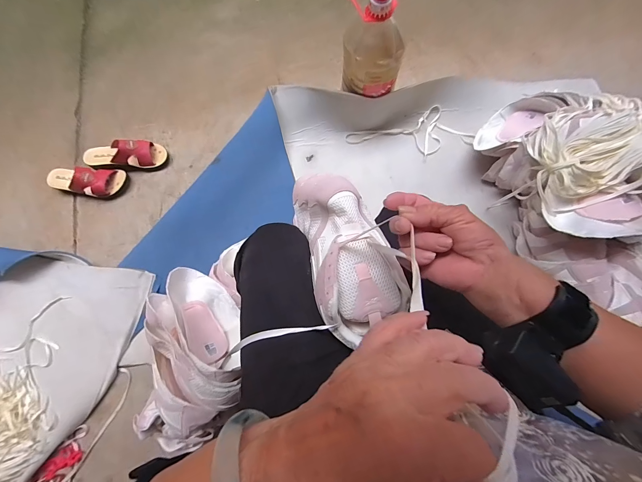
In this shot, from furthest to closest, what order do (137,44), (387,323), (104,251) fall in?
(137,44) → (104,251) → (387,323)

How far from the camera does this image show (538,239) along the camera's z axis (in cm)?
70.7

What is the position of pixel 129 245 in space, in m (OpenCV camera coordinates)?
(-0.546, 0.012, 0.835)

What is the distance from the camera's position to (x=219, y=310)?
618mm

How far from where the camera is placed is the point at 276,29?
0.985 meters

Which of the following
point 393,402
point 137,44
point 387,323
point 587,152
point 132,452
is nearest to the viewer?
point 393,402

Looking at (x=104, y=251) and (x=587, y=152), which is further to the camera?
(x=104, y=251)

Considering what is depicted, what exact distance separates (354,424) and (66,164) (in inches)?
44.86

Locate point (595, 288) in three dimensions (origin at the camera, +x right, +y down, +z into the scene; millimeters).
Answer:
(574, 100, 613)

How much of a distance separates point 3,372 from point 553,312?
3.696ft

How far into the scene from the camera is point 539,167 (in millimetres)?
673

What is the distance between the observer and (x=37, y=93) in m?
0.967

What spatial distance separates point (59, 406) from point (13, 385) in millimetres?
133

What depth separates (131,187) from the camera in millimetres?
869

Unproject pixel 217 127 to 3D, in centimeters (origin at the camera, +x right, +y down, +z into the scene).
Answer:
(-32.1, -35.2, 91.0)

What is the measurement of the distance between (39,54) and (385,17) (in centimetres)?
128.2

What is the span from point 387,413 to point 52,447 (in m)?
0.949

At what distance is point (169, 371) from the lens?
0.526 m

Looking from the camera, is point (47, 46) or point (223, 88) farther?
point (47, 46)

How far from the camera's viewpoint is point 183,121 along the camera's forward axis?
914 mm

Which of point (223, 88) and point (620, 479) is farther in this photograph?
point (223, 88)

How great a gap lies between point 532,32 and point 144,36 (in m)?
1.293

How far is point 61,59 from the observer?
106.7 centimetres
